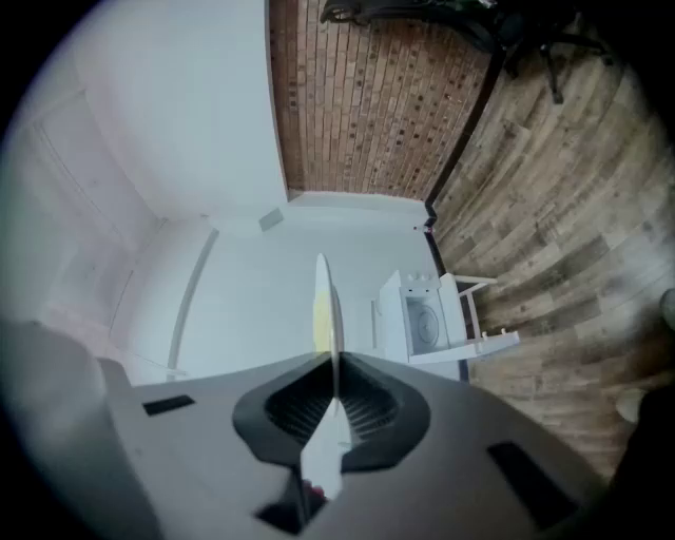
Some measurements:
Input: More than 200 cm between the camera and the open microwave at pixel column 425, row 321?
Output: no
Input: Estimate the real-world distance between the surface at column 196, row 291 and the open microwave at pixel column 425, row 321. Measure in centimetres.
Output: ~160.1 cm
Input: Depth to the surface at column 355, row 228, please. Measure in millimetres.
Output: ~1356 mm
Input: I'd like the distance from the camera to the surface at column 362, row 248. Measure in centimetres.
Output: ~126.0 cm
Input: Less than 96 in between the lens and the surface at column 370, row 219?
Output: yes
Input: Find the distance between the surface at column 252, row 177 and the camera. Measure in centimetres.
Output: ~101.7 cm
